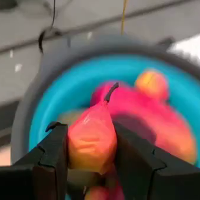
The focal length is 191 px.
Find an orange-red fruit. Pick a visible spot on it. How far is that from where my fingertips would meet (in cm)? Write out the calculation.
Where the fingertips would meet: pixel (90, 129), depth: about 11.0 cm
Orange-red fruit: pixel (92, 137), depth: about 8.9 cm
Forward = object depth - fingertip depth = 8.9 - 11.0 = -2.1 cm
Right of the fingertips: about -0.1 cm
Down from the fingertips: about 0.0 cm
Total distance = sqrt(forward^2 + right^2 + down^2) = sqrt((-2.1)^2 + (-0.1)^2 + 0.0^2) = 2.1 cm
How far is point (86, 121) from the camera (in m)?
0.097
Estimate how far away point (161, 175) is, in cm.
5.6
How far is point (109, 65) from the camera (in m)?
0.198
